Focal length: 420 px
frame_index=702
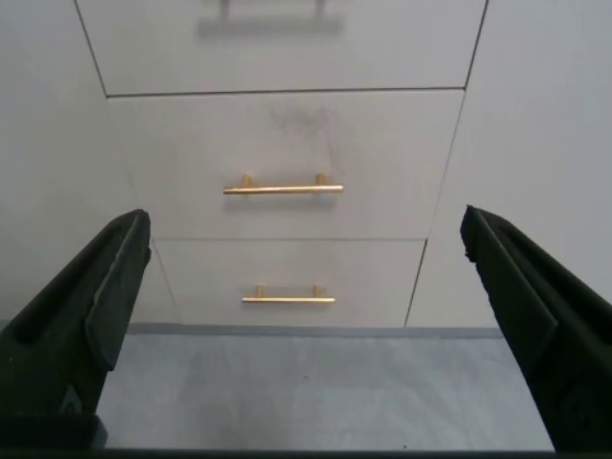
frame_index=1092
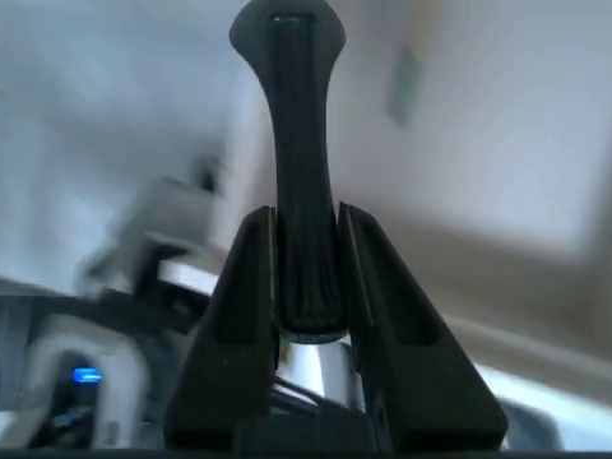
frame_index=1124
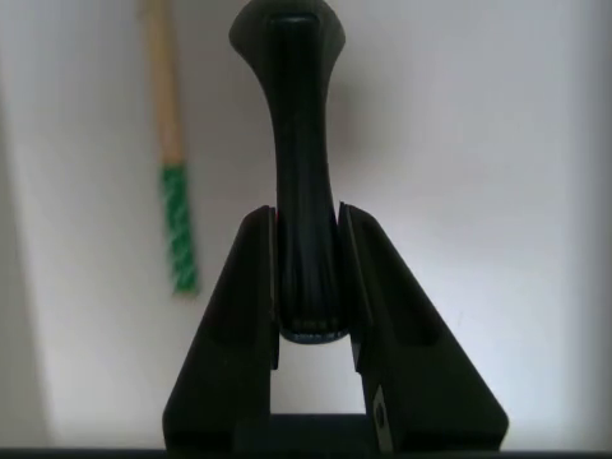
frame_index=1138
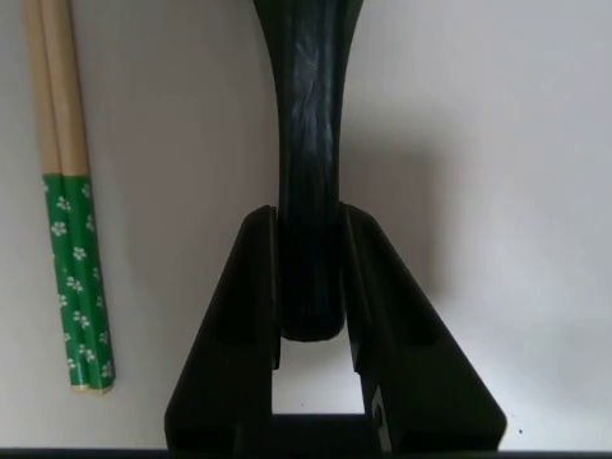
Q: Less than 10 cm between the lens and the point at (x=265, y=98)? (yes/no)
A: no
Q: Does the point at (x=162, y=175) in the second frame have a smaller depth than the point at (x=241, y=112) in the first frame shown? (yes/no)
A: no
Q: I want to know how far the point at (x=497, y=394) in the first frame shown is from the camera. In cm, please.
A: 77.8 cm
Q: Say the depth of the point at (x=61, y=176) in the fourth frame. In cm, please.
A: 15.0 cm
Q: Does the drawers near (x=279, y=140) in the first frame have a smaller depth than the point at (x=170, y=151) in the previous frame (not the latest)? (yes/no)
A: no
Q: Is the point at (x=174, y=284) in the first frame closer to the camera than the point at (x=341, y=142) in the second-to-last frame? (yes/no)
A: no
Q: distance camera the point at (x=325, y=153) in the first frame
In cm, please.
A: 54.0 cm
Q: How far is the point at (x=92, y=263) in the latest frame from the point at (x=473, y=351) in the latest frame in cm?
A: 14.9 cm
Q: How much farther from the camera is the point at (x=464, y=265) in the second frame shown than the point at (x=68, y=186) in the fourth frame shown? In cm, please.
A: 32.4 cm
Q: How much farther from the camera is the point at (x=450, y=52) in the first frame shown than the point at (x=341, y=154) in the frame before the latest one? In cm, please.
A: 24.6 cm
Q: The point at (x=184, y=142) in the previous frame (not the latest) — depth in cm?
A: 21.6 cm
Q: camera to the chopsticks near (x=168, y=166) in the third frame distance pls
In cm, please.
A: 22.2 cm
